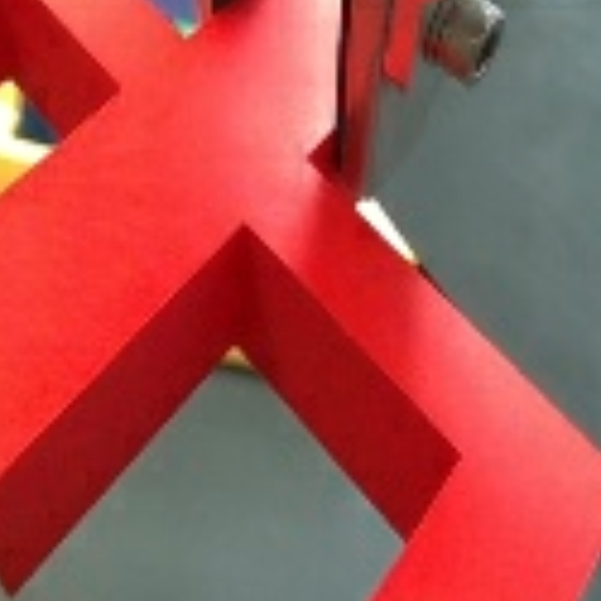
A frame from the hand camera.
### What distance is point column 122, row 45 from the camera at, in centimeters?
13.5 centimeters.

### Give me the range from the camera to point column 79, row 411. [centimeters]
10.8 centimeters.

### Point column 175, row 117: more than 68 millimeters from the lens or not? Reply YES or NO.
YES.

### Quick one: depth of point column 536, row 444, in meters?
0.112 meters.

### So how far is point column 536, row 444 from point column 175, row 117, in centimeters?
7.1 centimeters.

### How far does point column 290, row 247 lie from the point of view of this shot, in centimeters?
12.1 centimeters.

